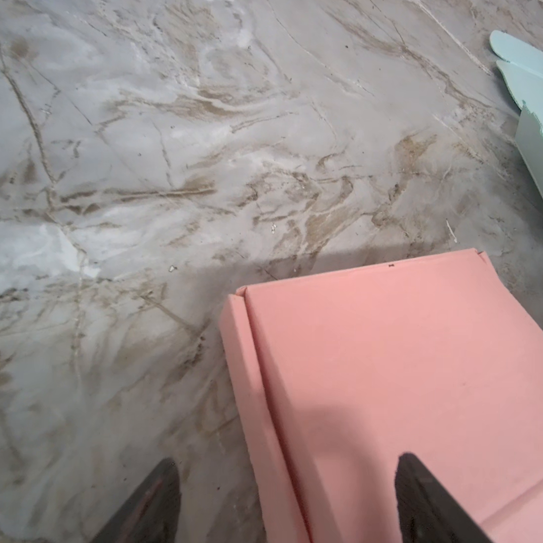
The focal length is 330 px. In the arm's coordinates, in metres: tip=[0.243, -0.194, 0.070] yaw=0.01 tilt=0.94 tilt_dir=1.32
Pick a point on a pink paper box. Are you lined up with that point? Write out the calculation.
Pink paper box: pixel (383, 361)
Going straight down, the gripper lands at: (235, 471)
Offset right in the picture ≈ 0.045 m
Offset up in the picture ≈ 0.038 m
Picture right, in the arm's axes = (cos(yaw), sin(yaw)) = (cos(0.01), sin(0.01)) = (1.000, 0.010)
Picture up, in the arm's axes = (-sin(yaw), cos(yaw)) = (-0.010, 1.000)
Move = offset right × picture right + offset up × picture up = 0.045 × (1.000, 0.010) + 0.038 × (-0.010, 1.000) = (0.045, 0.038) m
Target = tip + move = (0.243, -0.194) + (0.045, 0.038) = (0.288, -0.156) m
Length of the move = √(0.045² + 0.038²) = 0.059 m
Lined up (within 0.02 m)? 0.059 ≥ 0.02, so no
